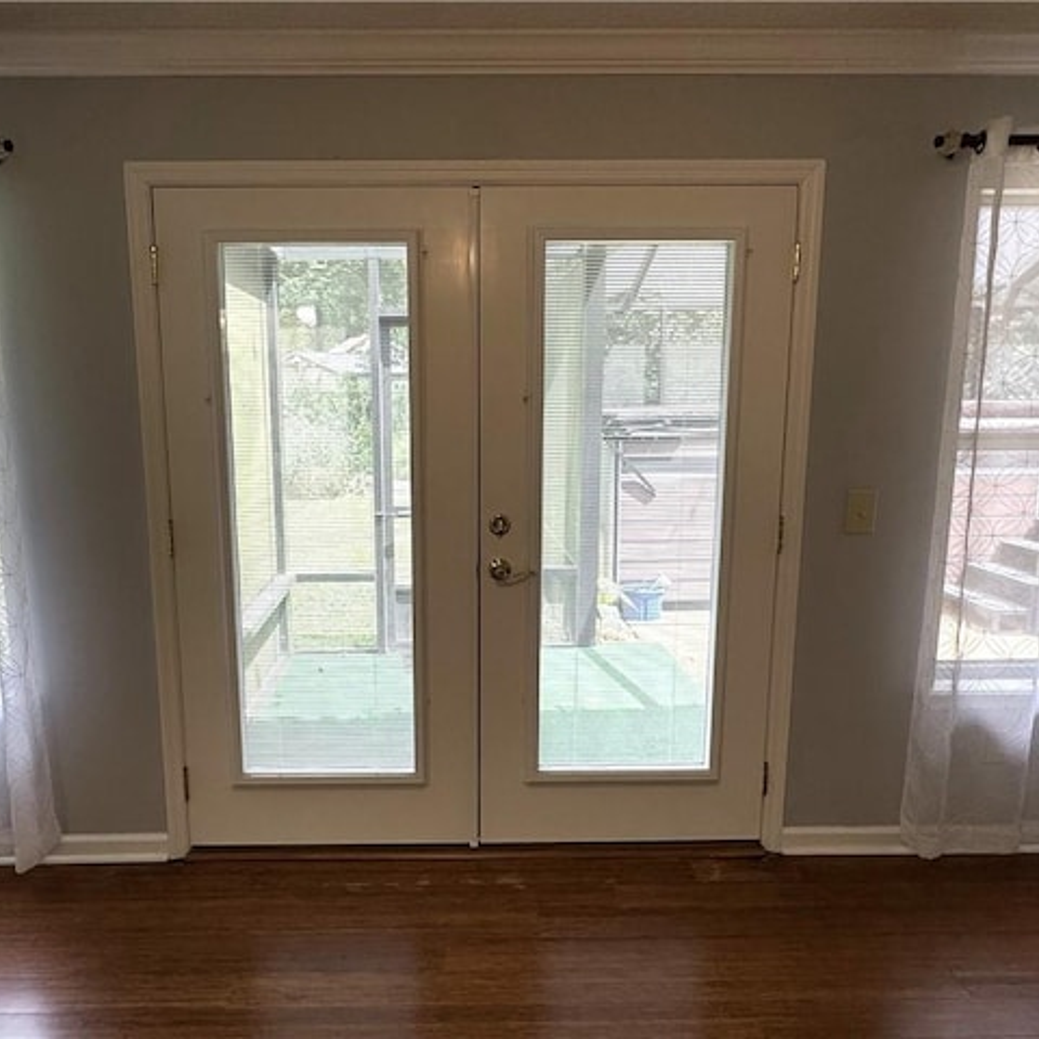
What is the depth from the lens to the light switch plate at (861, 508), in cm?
204.1
